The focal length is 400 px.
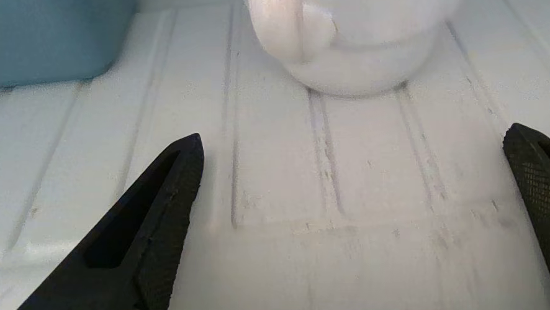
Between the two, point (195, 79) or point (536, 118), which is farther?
point (195, 79)

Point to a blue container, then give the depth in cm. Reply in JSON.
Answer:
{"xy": [16, 10], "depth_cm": 15.7}

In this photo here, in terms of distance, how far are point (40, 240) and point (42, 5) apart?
8.4 cm

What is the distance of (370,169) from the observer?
0.416 feet

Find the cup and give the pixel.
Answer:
(357, 15)

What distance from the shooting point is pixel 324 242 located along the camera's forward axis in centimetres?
11.4

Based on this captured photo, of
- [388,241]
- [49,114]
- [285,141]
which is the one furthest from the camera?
[49,114]

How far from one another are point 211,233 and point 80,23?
0.103m

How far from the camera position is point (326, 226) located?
117 millimetres

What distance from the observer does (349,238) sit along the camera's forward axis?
0.372 feet

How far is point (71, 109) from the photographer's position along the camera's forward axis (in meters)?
0.177

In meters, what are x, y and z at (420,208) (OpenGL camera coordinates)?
(0.043, -0.016, -0.115)

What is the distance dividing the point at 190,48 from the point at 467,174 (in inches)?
5.28

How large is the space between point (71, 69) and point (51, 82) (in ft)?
0.052

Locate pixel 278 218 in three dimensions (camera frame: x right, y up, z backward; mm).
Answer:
(1, -19, -121)

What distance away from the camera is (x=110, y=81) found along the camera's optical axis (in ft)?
0.609

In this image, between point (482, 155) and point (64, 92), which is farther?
point (64, 92)

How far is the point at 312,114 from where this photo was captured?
0.485 feet

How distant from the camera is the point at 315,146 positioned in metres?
0.137
